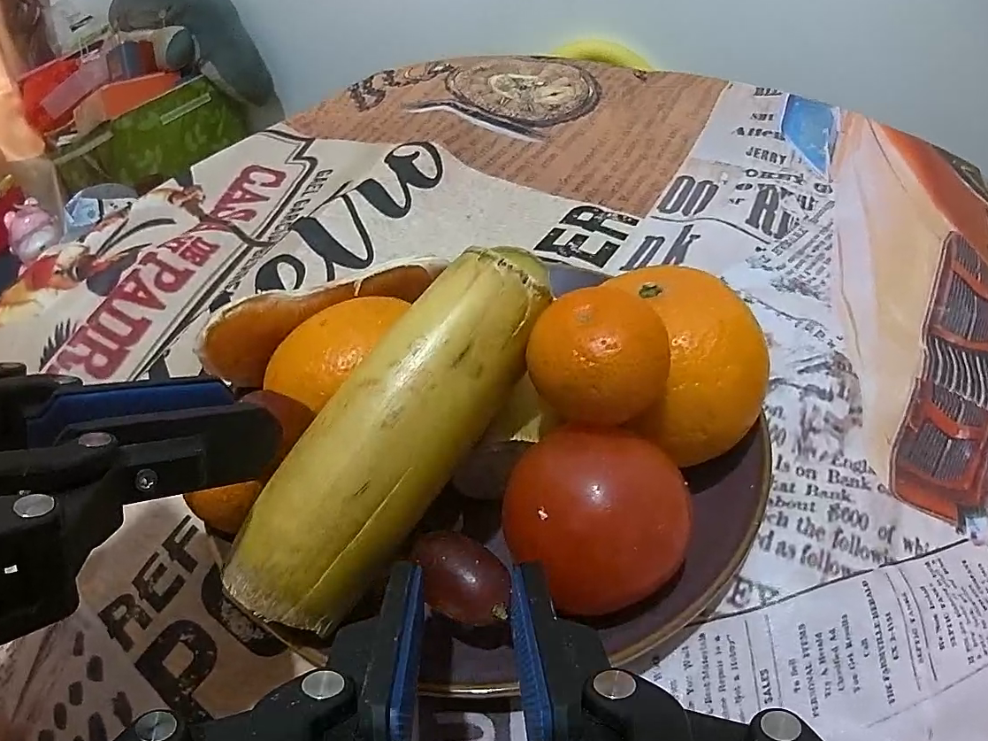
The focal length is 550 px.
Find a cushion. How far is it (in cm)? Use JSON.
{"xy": [229, 41], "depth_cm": 103.8}
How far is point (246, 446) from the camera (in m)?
0.123
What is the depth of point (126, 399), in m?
0.117
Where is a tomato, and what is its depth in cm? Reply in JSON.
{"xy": [593, 522], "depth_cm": 11.6}
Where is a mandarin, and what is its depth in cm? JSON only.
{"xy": [597, 354], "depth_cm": 11.7}
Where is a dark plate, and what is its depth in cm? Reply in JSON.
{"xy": [734, 562], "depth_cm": 12.9}
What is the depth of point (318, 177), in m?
0.352
